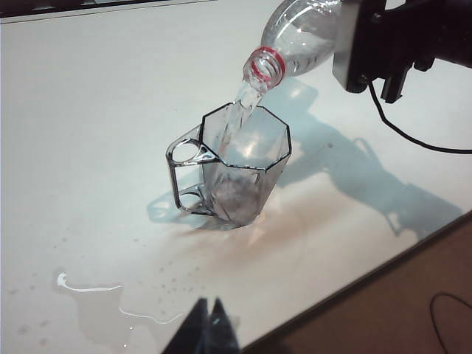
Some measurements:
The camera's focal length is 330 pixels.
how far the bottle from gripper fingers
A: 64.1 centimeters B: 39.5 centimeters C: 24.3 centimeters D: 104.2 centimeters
C
